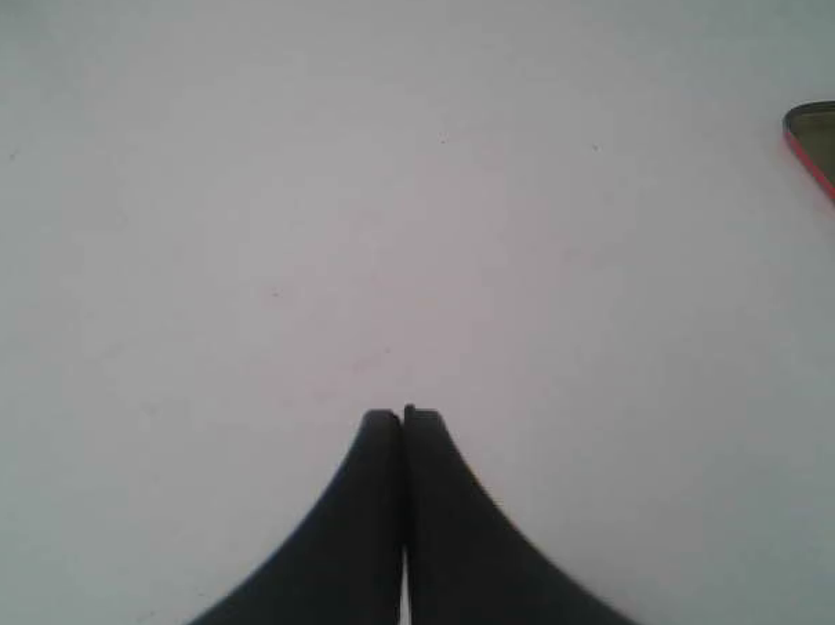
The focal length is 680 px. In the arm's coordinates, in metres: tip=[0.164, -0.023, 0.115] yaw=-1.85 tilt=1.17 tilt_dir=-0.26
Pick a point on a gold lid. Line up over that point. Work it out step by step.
Gold lid: at (812, 142)
Where the gripper would land: below the image
Offset right in the image ≈ 0.221 m
Offset up in the image ≈ 0.256 m
Image right, in the arm's axes = (cos(yaw), sin(yaw)) = (cos(-1.85), sin(-1.85)) = (-0.276, -0.961)
Image up, in the arm's axes = (-sin(yaw), cos(yaw)) = (0.961, -0.276)
Move = offset right × image right + offset up × image up = 0.221 × (-0.276, -0.961) + 0.256 × (0.961, -0.276) = (0.185, -0.283) m
Target = tip + move = (0.164, -0.023) + (0.185, -0.283) = (0.349, -0.306) m
Distance to move = √(0.185² + (-0.283)²) = 0.338 m
Lined up before the move (within 0.02 m)? 0.338 ≥ 0.02, so no
